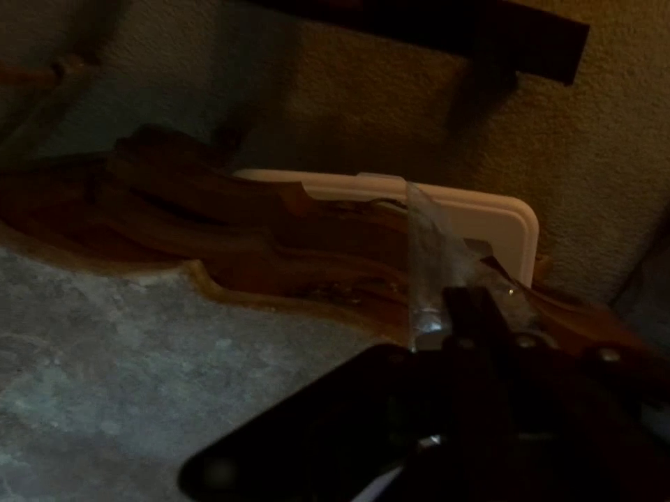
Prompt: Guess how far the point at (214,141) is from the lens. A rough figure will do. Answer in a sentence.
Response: I'd say 842mm.

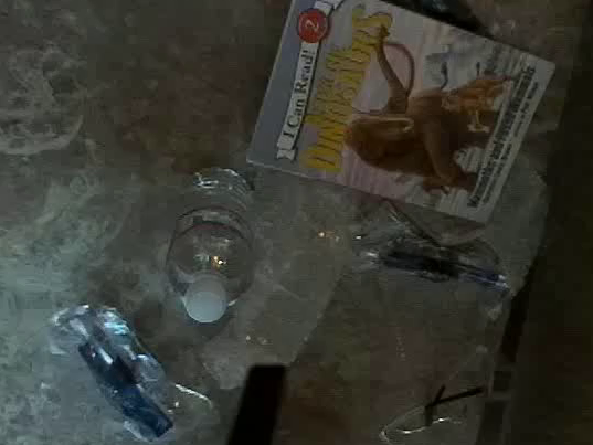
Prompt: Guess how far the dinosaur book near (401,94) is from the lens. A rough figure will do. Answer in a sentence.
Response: I'd say 680mm.

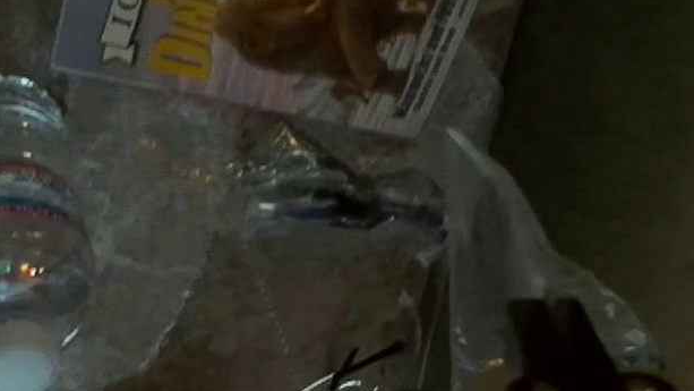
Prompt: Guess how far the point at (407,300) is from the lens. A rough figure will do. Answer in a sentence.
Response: I'd say 623mm.

